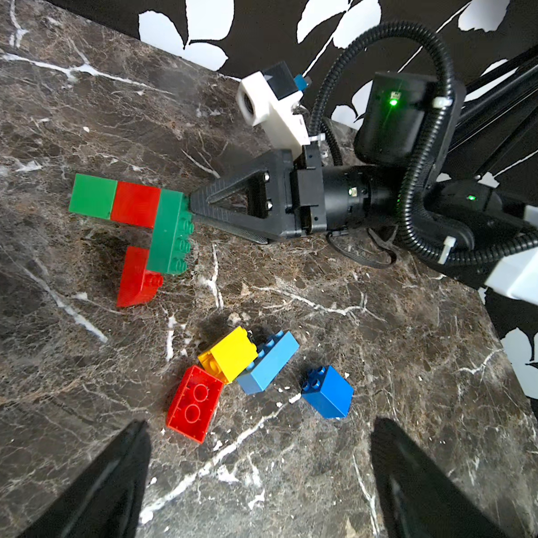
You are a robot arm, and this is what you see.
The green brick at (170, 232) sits 6.7 in from the gripper's fingertips.
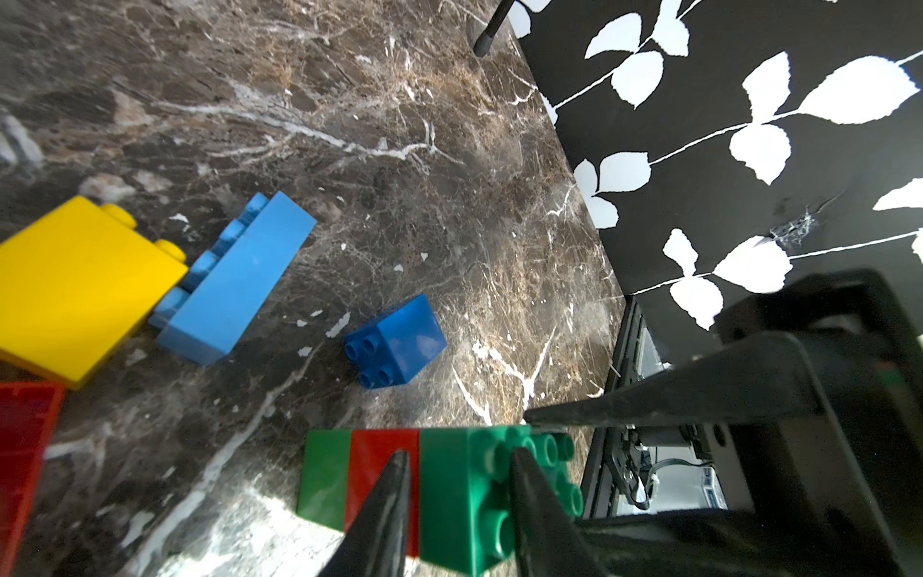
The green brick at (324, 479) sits 2.6 in from the gripper's fingertips.
